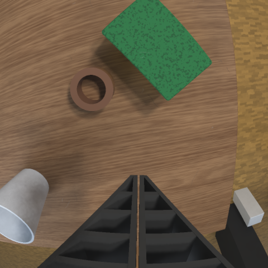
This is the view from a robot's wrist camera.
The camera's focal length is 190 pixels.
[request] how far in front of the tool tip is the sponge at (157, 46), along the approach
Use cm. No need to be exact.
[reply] 9 centimeters
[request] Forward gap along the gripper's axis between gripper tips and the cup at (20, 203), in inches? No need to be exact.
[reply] 2 inches
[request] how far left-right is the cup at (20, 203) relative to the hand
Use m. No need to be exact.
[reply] 0.14 meters left
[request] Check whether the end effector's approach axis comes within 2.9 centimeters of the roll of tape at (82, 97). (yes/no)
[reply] no
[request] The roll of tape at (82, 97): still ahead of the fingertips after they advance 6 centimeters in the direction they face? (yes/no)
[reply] yes
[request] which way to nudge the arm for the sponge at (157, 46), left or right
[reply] right
